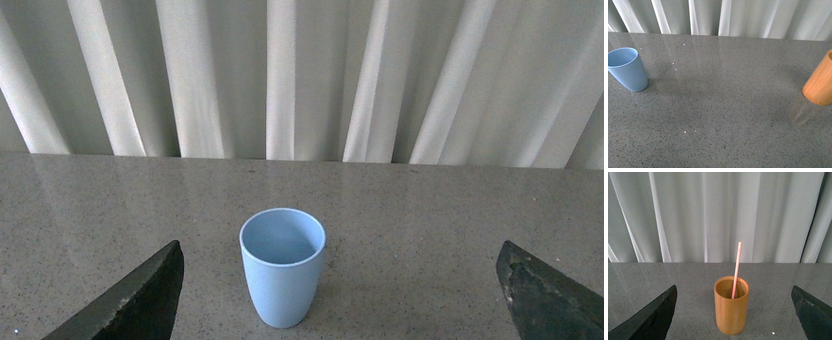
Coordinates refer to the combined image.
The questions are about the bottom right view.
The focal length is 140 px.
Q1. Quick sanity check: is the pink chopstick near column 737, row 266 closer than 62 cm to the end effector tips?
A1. Yep

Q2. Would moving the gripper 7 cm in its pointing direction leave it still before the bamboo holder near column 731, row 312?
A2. Yep

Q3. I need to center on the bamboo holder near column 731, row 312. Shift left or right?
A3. right

